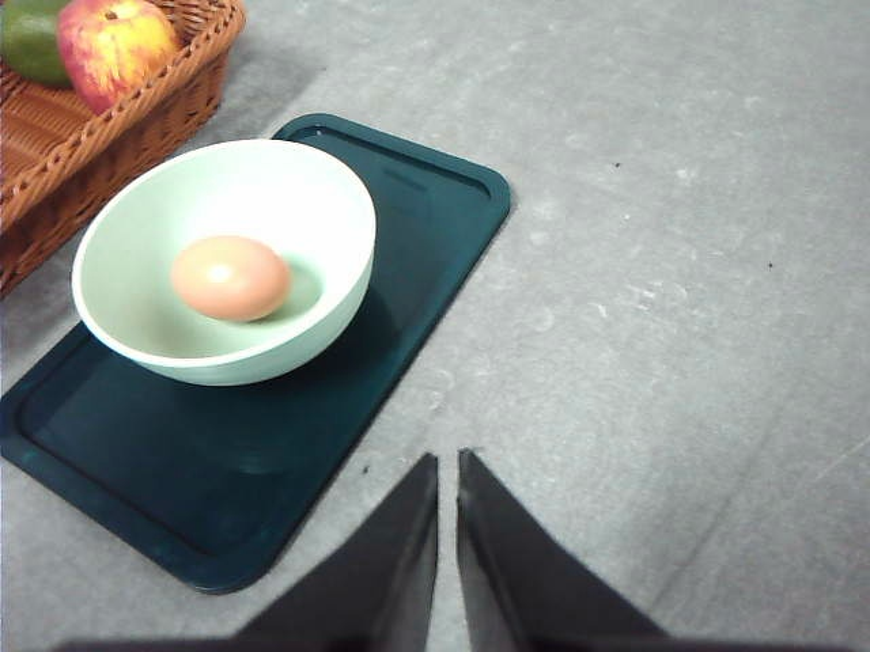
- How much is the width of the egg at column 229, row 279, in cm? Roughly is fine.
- 5cm
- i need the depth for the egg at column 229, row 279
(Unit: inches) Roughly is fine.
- 11in
